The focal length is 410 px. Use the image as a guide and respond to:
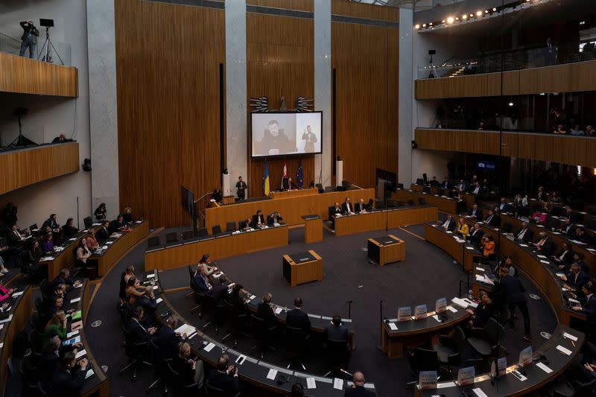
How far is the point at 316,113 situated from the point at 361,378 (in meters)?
14.5

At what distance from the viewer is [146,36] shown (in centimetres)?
1535

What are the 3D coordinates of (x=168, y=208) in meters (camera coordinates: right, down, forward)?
(-5.14, 0.41, 16.25)

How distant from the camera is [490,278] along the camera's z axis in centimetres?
930

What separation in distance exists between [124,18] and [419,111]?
1424cm

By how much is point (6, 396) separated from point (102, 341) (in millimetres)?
2119

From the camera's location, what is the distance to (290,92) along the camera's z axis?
18.2 metres

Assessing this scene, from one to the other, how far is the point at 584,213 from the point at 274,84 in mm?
12548

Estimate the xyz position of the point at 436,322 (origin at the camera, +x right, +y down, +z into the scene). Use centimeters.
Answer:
(255, 228, 755)

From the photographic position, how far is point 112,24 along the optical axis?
14797 mm

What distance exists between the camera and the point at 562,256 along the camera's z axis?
1023 cm

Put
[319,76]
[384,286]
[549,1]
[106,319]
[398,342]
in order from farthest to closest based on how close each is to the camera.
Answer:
1. [319,76]
2. [549,1]
3. [384,286]
4. [106,319]
5. [398,342]

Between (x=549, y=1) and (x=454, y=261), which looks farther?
(x=549, y=1)

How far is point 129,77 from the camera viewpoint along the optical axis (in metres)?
15.2

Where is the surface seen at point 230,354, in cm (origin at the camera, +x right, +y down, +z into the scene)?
(-106, 246, 643)

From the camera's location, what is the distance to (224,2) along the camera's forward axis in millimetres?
16453

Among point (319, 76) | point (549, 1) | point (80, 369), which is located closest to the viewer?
point (80, 369)

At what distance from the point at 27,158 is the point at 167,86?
577cm

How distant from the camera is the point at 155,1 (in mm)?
15383

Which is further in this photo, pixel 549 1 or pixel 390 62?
pixel 390 62

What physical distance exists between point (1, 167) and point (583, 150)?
1720 centimetres

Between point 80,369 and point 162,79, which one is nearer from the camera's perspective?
point 80,369

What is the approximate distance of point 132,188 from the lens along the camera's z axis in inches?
613
